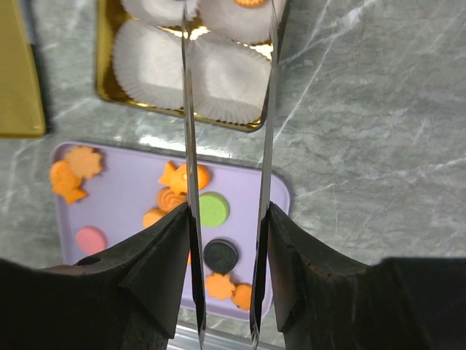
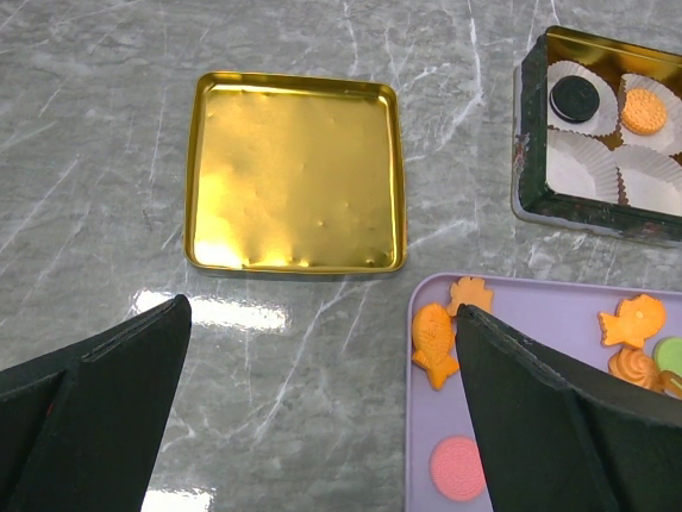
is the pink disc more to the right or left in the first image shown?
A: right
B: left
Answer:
B: left
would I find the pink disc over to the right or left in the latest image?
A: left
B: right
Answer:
B: right
